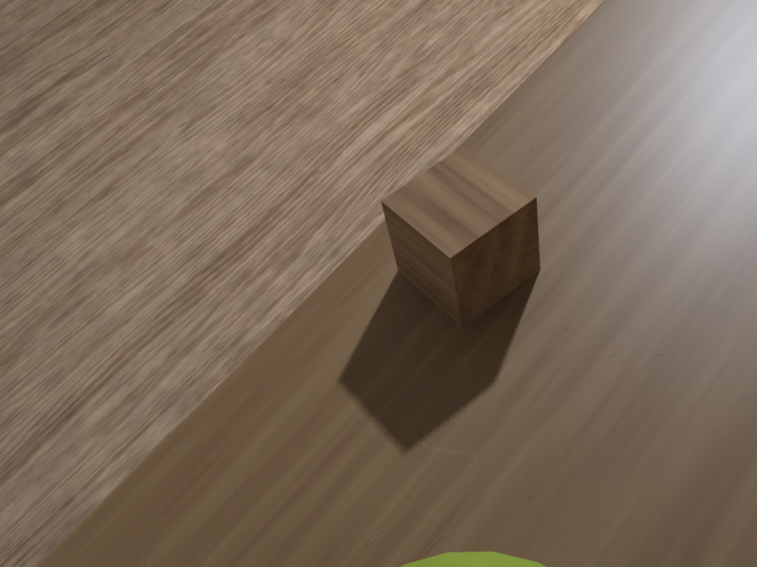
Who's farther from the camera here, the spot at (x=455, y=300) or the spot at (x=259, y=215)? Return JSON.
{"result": "spot at (x=259, y=215)"}

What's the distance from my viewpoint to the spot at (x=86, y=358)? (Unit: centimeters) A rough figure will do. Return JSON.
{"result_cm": 131}

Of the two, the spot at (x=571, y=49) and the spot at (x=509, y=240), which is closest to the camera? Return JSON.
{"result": "spot at (x=509, y=240)"}

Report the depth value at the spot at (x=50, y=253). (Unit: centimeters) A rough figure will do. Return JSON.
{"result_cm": 148}

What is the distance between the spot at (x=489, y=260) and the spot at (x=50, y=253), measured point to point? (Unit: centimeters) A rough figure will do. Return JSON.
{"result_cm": 139}

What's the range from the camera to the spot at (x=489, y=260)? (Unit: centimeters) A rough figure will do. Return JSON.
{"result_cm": 22}

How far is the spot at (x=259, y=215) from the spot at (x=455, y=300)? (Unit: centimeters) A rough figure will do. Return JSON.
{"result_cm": 125}

